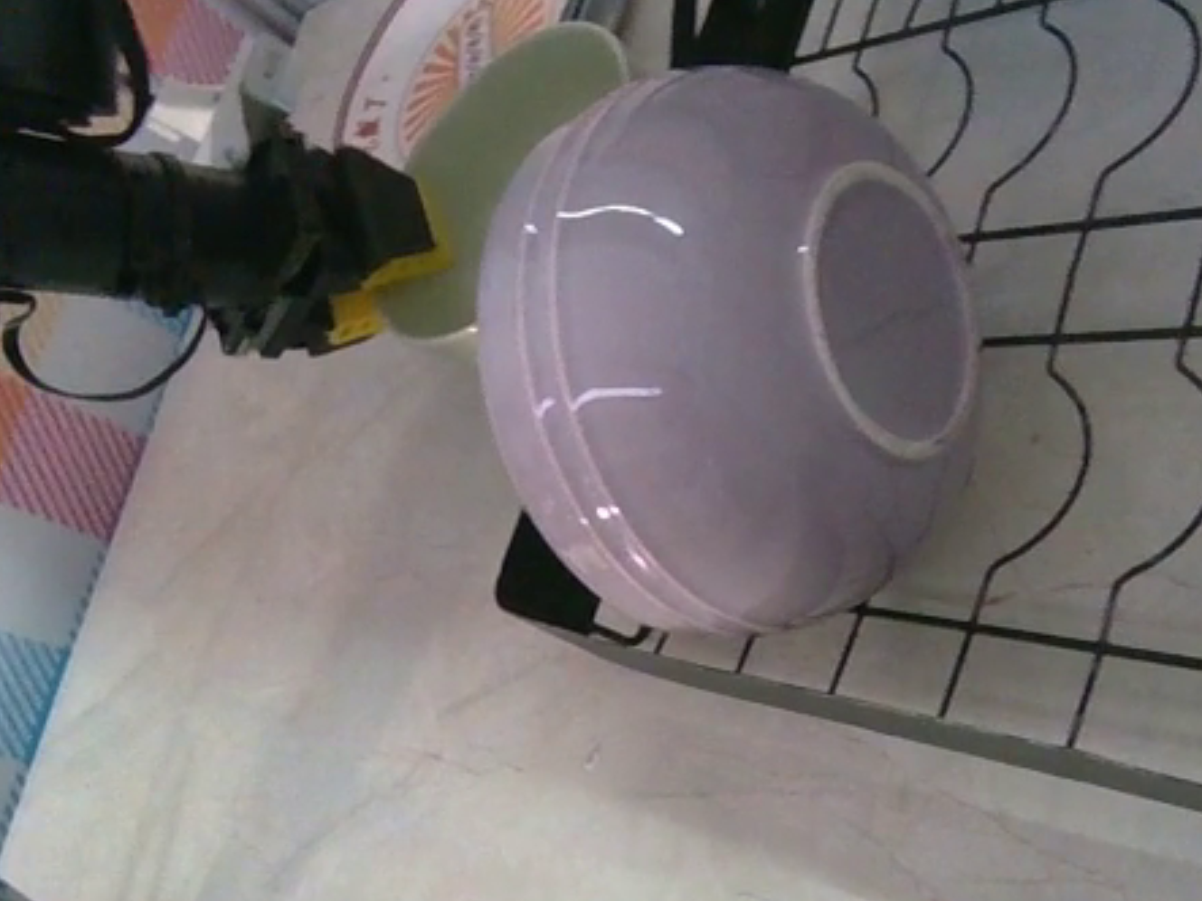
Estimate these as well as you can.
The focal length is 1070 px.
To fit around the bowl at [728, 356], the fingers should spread 13cm.
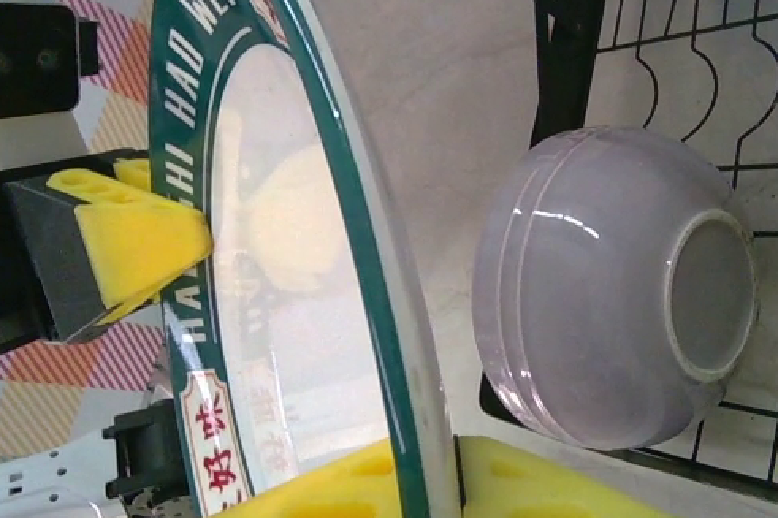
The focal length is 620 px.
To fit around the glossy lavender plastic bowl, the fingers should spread 13cm.
